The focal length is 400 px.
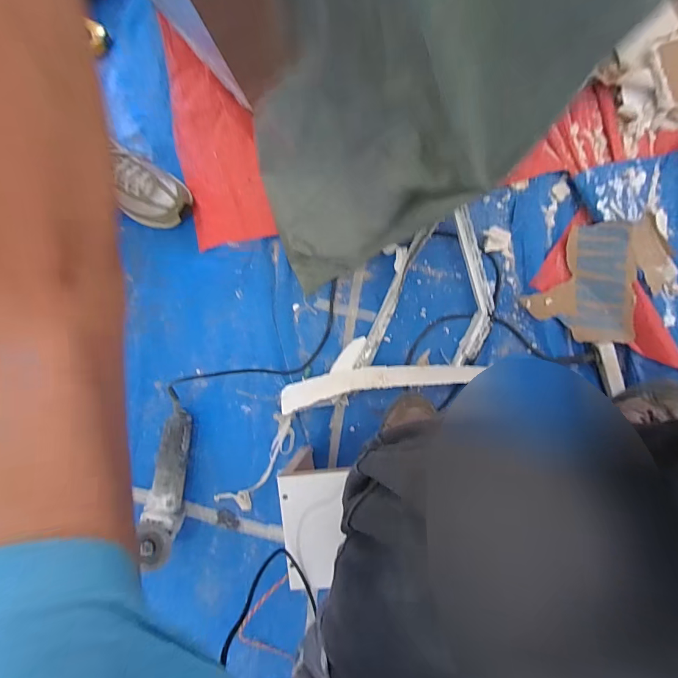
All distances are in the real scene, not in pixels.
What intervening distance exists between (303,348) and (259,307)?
0.119 metres

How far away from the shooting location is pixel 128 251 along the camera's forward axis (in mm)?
813

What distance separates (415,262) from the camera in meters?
0.751

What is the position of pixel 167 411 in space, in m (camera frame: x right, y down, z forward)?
(-0.355, 0.149, 0.822)

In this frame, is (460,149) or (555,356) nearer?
(460,149)

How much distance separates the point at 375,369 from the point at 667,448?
0.403m

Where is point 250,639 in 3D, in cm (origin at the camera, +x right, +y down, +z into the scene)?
(-17.9, 60.6, 80.3)

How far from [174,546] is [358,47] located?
2.975 feet

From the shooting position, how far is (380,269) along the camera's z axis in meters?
0.759

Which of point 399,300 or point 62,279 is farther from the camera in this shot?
point 399,300

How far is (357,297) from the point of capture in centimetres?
77.2

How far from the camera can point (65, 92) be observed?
0.152m

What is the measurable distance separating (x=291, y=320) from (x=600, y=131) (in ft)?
2.114

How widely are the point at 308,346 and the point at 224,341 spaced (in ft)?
0.558

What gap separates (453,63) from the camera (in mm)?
313

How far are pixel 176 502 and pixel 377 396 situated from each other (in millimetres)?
440

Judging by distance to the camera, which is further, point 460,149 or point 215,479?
point 215,479

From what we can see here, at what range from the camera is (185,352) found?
0.803 m

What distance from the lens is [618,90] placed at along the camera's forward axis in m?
0.682

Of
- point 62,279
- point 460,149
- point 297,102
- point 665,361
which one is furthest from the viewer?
point 665,361

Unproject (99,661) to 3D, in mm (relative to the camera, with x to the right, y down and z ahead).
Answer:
(-75, 101, 125)

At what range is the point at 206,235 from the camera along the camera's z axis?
78.4 centimetres

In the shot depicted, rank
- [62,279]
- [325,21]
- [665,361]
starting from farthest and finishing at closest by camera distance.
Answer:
1. [665,361]
2. [325,21]
3. [62,279]
